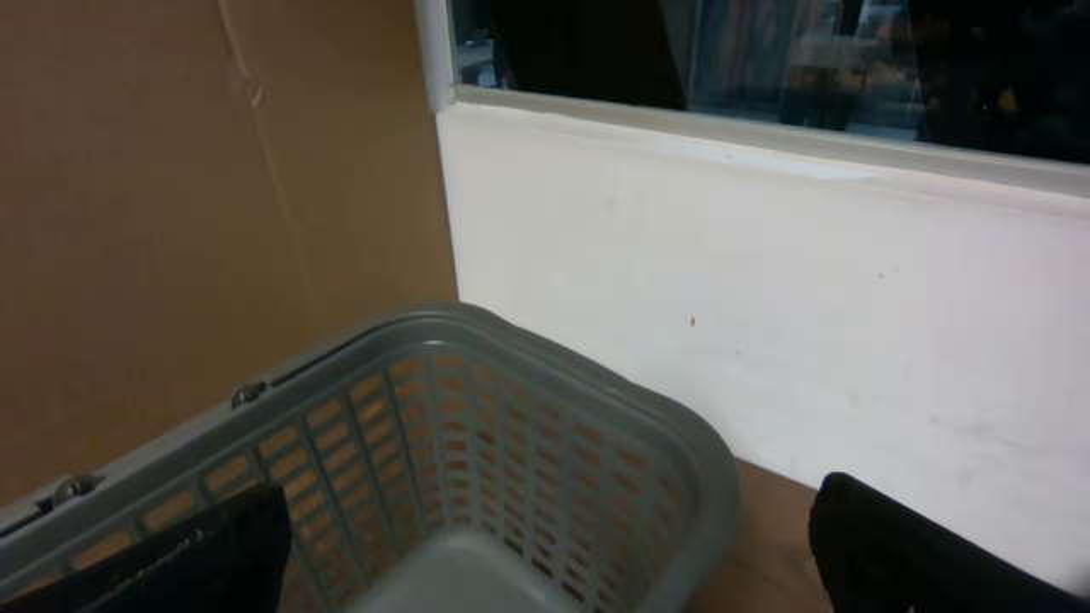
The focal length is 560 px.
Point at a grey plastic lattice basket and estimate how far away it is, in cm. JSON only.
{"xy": [508, 486], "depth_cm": 47.3}
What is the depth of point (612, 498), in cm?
38.8
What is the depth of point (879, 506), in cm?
7.9
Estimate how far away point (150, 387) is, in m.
0.475
